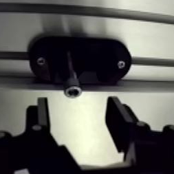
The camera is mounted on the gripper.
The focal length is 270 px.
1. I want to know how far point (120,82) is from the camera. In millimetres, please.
about 291 mm
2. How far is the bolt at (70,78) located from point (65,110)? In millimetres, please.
about 67 mm
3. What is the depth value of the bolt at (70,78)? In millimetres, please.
about 228 mm
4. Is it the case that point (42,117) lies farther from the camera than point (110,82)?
no
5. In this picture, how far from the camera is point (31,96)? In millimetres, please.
about 268 mm
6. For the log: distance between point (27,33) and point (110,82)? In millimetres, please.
about 99 mm
